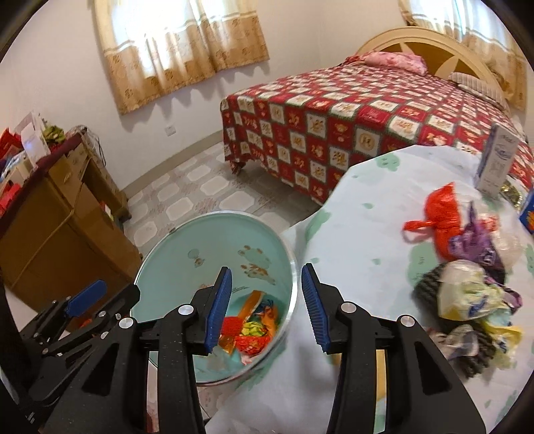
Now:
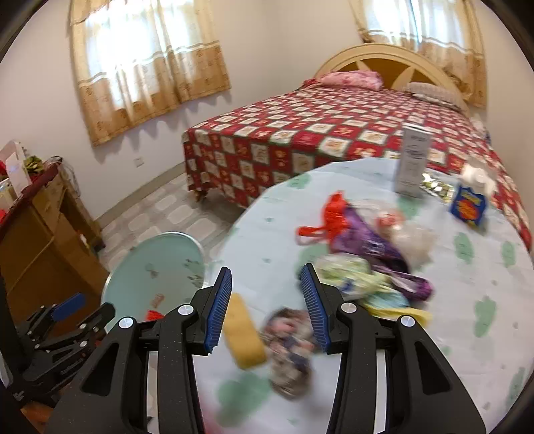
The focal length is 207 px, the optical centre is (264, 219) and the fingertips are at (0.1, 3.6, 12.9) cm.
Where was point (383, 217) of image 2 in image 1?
[486, 219]
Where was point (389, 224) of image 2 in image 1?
[491, 228]
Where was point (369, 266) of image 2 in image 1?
[483, 277]
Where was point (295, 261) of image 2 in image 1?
[406, 263]
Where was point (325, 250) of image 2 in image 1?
[433, 251]
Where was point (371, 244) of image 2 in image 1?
[487, 252]
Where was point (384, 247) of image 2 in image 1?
[495, 256]
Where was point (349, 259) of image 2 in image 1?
[474, 269]
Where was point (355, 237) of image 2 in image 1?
[478, 244]
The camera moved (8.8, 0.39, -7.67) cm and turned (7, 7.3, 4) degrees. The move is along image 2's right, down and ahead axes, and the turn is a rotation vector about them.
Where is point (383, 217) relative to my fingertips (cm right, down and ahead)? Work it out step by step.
In image 1: (486, 219)
Lens distortion: too large to triangulate
Depth by eye ≈ 24.3 cm
Right of the camera ≈ 16.0 cm
Down from the camera ≈ -0.3 cm
From the fingertips = (right, down, depth) − fingertips = (16.0, -0.3, 24.3) − (0.1, 3.6, 12.9) = (15.9, -3.9, 11.4) cm
Between the fingers? no
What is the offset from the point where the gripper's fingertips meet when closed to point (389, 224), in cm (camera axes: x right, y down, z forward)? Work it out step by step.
In image 1: (491, 228)
Lens distortion: too large to triangulate
Depth by eye ≈ 23.6 cm
Right of the camera ≈ 16.5 cm
Down from the camera ≈ 0.7 cm
From the fingertips = (right, down, depth) − fingertips = (16.5, 0.7, 23.6) − (0.1, 3.6, 12.9) = (16.4, -2.9, 10.7) cm
Between the fingers? no
